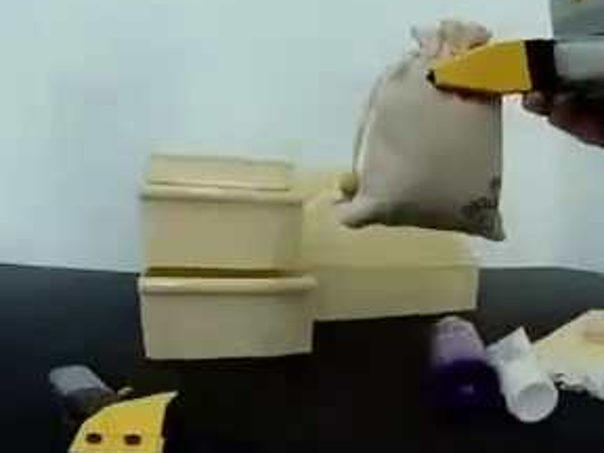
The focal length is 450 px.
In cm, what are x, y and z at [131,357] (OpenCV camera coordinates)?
(-12.7, 9.1, 29.3)

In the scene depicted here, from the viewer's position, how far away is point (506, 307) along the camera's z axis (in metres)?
0.464

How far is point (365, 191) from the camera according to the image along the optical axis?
0.217 metres

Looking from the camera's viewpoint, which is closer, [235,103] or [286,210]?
[286,210]

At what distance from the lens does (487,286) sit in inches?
23.25

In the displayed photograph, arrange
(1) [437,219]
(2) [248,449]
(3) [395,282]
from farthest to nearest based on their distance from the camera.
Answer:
(3) [395,282], (1) [437,219], (2) [248,449]

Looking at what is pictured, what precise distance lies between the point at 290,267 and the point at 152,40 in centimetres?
42.5

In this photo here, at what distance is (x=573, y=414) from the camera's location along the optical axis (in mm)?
202

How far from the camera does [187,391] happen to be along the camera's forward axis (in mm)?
252

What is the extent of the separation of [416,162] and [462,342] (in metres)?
0.125

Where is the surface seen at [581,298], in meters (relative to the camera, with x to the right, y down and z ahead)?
(0.353, 0.099, 0.484)

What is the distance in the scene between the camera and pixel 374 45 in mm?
651

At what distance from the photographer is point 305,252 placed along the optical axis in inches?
16.55

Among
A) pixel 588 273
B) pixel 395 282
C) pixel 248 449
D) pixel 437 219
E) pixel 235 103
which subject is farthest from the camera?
pixel 588 273

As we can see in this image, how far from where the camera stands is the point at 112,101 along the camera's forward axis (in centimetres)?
56.8

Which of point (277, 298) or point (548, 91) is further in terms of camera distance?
point (277, 298)

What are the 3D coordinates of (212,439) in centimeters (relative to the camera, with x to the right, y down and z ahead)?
(-4.9, 10.2, 19.8)

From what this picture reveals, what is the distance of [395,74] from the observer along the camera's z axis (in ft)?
0.703

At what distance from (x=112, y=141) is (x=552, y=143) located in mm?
784

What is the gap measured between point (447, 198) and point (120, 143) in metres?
0.504

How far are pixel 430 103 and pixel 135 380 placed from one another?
23.7 cm

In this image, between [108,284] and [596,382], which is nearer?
[596,382]

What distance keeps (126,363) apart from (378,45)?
1.906ft
